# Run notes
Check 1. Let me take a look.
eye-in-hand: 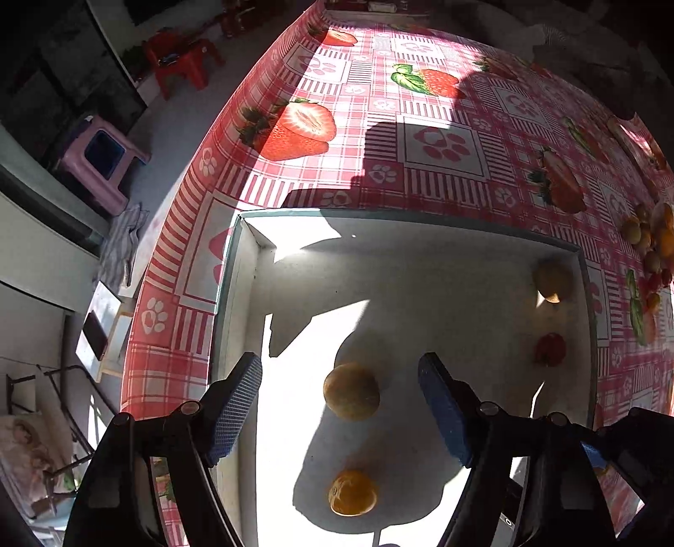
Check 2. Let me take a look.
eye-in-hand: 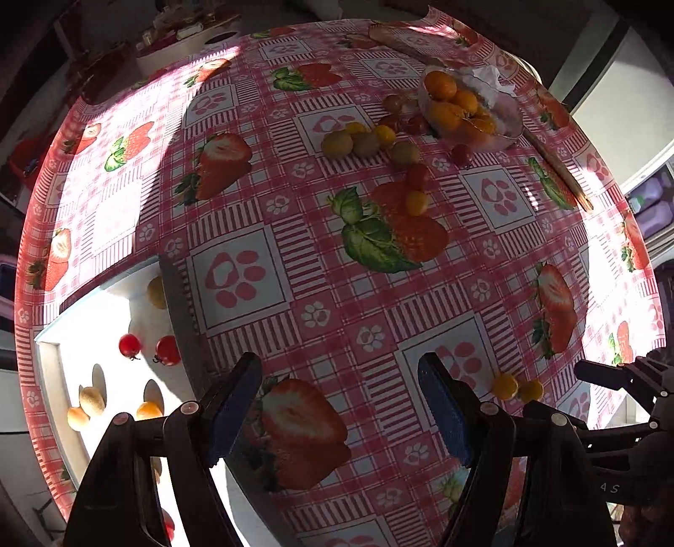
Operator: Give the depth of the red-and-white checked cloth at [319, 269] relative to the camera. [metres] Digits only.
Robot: 0.187
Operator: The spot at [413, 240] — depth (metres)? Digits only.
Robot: 0.196
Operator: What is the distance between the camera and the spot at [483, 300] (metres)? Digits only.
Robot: 0.186
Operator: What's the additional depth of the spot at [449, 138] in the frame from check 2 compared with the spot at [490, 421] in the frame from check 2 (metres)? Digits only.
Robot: 0.151
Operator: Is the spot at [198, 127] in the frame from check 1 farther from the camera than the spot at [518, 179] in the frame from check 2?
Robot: Yes
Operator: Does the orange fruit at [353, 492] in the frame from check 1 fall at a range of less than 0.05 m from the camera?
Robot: No
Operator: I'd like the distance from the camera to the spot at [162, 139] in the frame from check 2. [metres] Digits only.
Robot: 0.222
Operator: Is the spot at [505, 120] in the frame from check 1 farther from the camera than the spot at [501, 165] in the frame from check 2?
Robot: No
